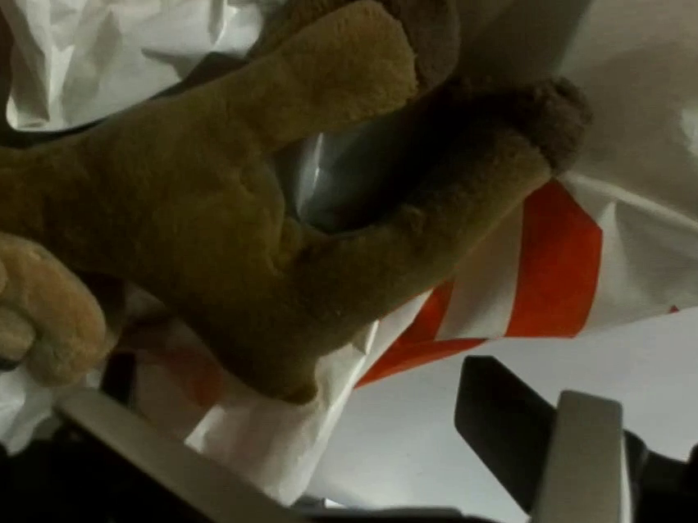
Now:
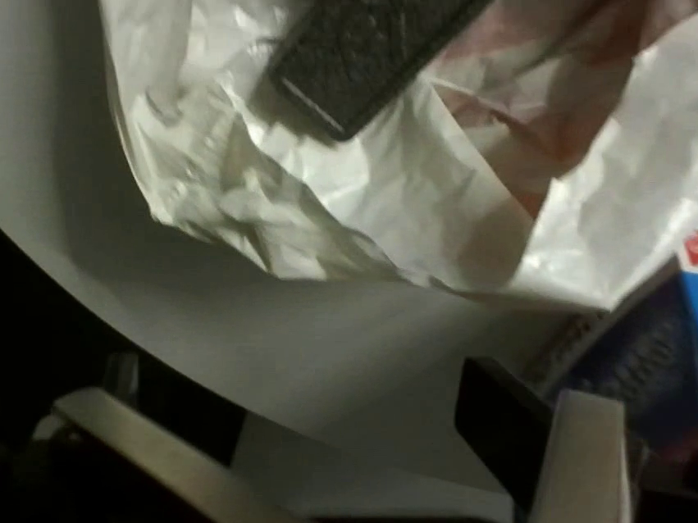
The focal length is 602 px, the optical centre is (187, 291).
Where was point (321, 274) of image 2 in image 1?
out of view
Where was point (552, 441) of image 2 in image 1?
on the gripper
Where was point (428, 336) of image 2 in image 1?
out of view
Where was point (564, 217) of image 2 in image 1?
out of view
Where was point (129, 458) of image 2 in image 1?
on the gripper
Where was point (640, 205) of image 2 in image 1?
hidden
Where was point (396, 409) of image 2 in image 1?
out of view
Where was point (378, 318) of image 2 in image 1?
hidden
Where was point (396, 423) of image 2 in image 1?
out of view
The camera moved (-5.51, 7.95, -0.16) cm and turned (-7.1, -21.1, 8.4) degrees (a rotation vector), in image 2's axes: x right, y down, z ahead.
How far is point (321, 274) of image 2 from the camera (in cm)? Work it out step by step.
Same point in image 1: out of view, so can't triangulate
Estimated depth ≈ 29.7 cm
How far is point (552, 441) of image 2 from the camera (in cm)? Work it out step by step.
Same point in image 1: it moves with the camera, so can't triangulate
Estimated depth ≈ 10.8 cm
